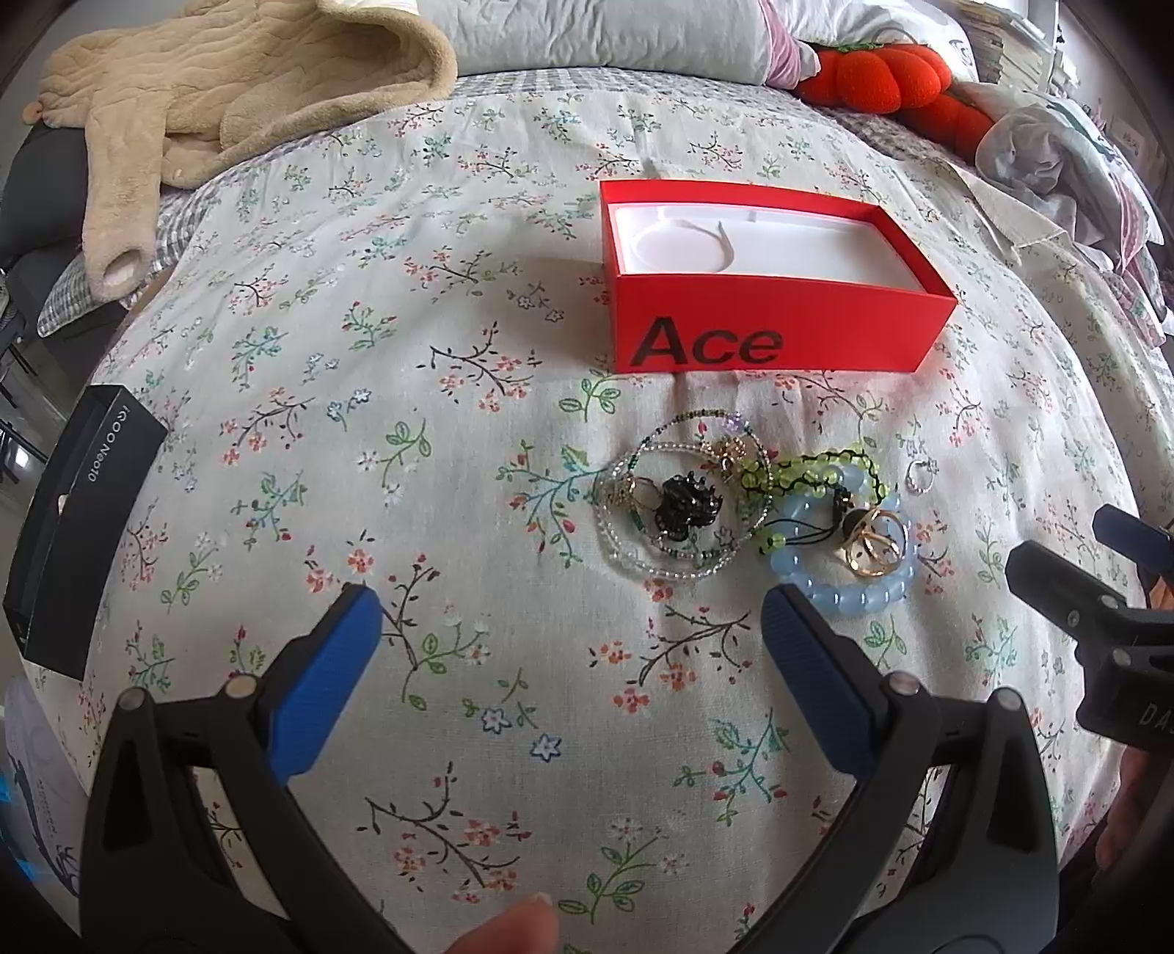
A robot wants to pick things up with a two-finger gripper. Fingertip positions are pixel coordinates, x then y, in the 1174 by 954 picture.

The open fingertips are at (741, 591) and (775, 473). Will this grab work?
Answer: No

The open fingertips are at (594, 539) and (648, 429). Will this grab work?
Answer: No

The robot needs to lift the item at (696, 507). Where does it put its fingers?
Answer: [[636, 483], [741, 528]]

